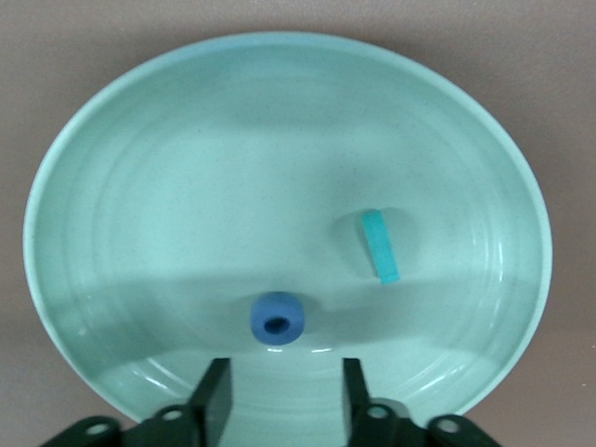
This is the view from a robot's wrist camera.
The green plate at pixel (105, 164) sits 14 cm from the camera.
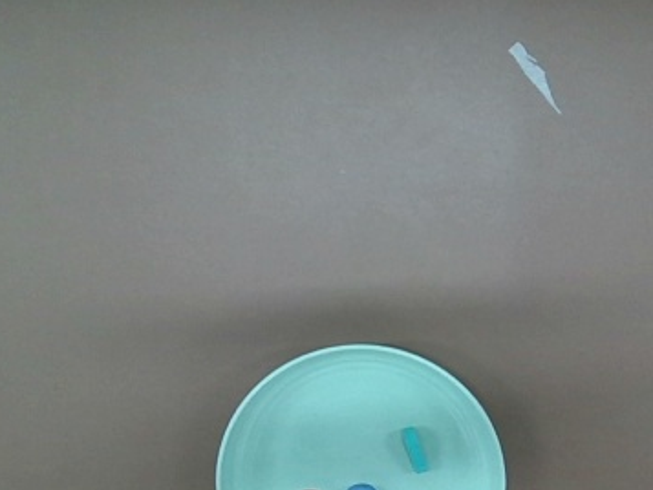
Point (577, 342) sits 48 cm from the camera.
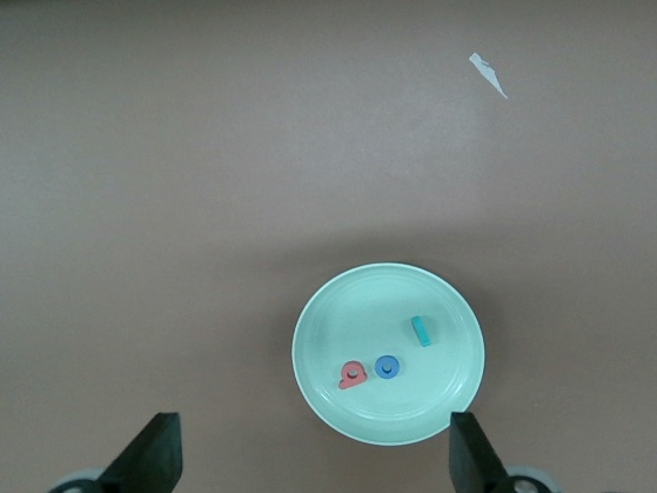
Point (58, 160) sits 51 cm from the camera.
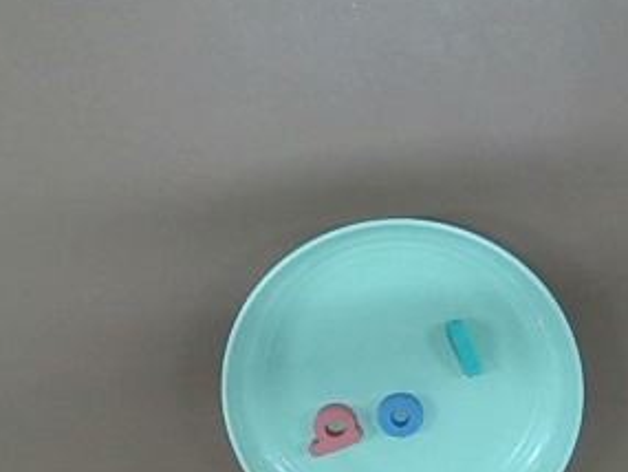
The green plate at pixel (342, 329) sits 49 cm from the camera.
